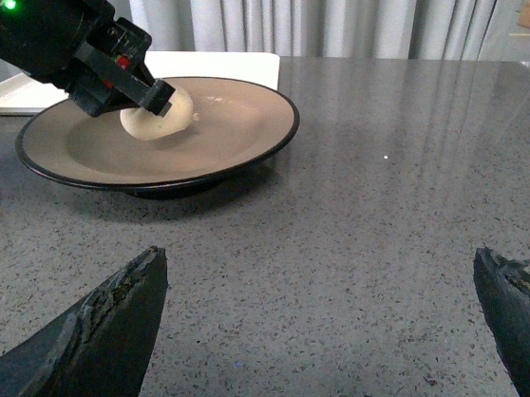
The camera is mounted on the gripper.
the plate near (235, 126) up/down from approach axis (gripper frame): Down: 7.3 centimetres.
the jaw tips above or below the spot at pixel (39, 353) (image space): Above.
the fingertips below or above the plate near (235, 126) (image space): Below.
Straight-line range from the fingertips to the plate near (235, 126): 27.5 centimetres.
